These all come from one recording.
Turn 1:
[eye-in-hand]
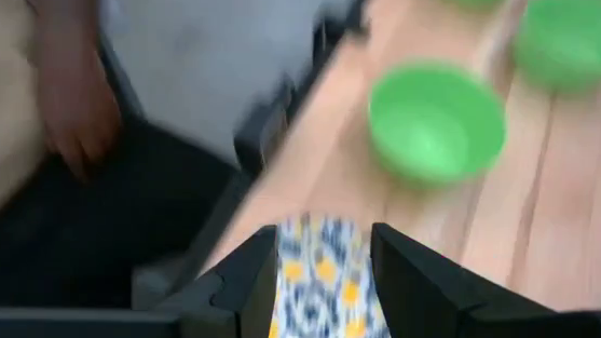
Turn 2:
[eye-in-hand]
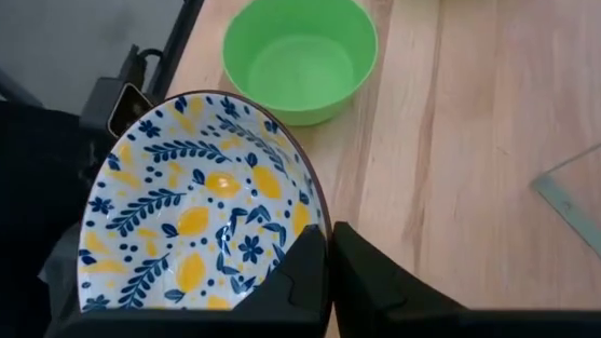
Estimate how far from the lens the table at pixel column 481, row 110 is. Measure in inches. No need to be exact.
12
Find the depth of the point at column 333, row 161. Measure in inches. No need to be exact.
12
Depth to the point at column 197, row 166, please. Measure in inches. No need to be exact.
7
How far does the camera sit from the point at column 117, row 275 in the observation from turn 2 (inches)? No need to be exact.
6
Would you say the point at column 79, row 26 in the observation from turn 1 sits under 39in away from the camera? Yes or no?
yes
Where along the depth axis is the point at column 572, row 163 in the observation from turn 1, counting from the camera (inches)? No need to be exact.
14
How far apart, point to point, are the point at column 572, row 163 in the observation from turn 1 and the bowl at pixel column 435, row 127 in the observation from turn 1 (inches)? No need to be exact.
5
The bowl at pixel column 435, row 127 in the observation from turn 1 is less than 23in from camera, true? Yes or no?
yes
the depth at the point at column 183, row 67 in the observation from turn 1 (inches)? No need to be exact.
51
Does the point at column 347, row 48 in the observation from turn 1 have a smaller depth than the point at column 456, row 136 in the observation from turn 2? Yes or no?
no
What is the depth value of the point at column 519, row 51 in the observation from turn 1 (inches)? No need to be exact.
16
